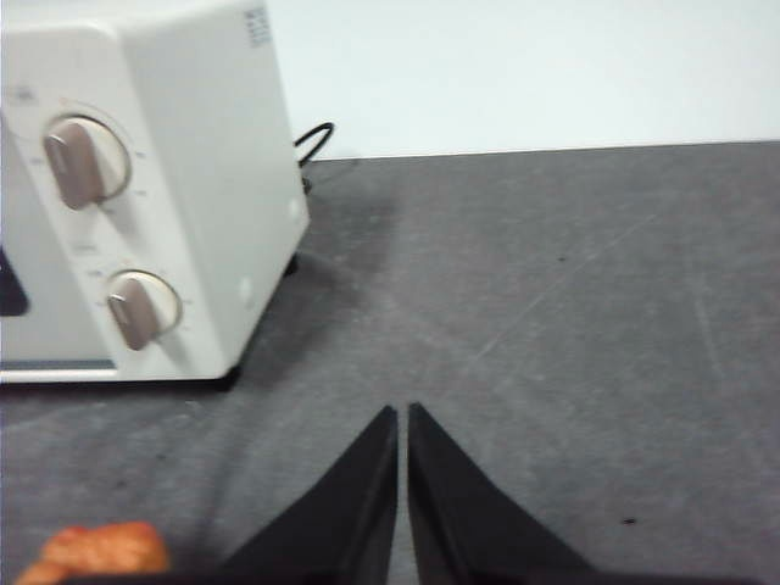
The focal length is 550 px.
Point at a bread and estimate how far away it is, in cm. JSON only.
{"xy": [96, 556], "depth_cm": 20.7}
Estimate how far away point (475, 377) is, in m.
0.332
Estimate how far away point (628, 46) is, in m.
0.616
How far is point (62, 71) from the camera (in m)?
0.223
